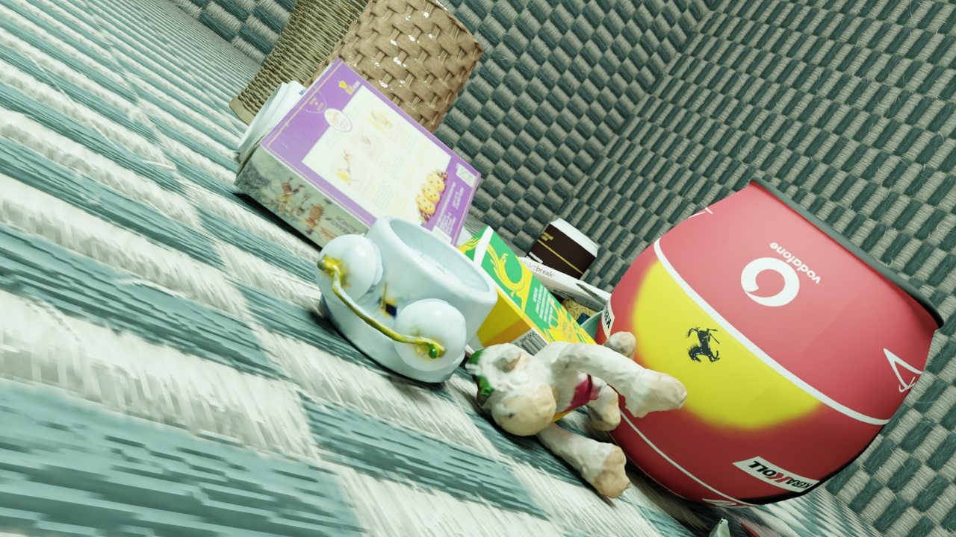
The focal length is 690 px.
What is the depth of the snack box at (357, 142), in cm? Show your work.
Opposite edges: (272, 93), (455, 243)
Actual size ≈ 17.1 cm
Size in the image = √((455 - 272)² + (243 - 93)²) = 237 px
Depth = focal length · actual size / size in the image = 690 · 17.1 / 237 = 49.8 cm
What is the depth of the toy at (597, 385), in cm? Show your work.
Opposite edges: (465, 364), (625, 470)
Actual size ≈ 10.4 cm
Size in the image = √((625 - 465)² + (470 - 364)²) = 192 px
Depth = focal length · actual size / size in the image = 690 · 10.4 / 192 = 37.4 cm
